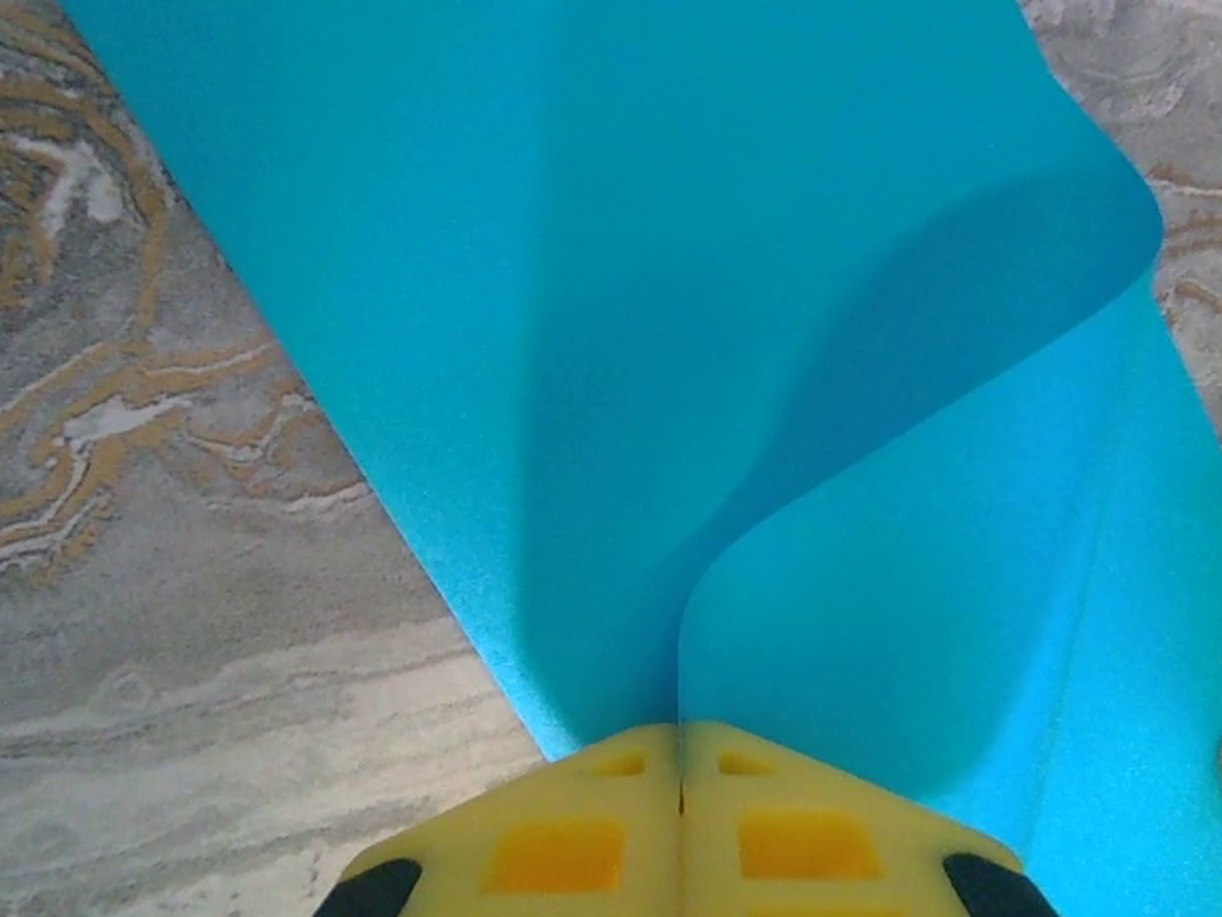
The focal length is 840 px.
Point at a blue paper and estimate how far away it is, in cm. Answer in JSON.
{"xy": [702, 282], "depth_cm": 9.3}
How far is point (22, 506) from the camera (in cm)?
8.1
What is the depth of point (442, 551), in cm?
9.0
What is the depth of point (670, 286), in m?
0.092
